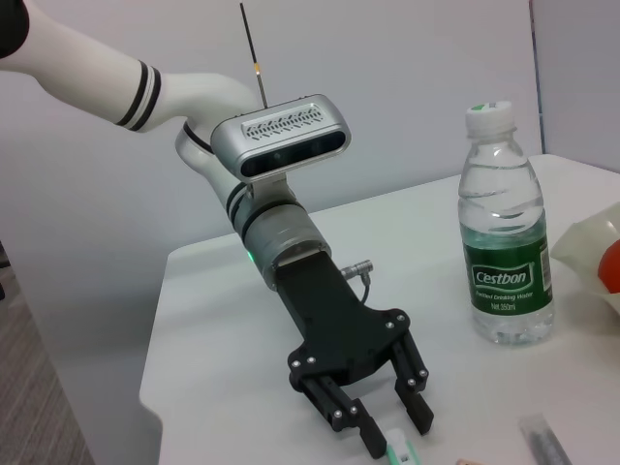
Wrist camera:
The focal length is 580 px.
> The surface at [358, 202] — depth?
About 866 mm.
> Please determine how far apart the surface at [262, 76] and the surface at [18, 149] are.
It comes to 334 mm.
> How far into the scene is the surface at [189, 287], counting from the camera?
Estimated at 693 mm.
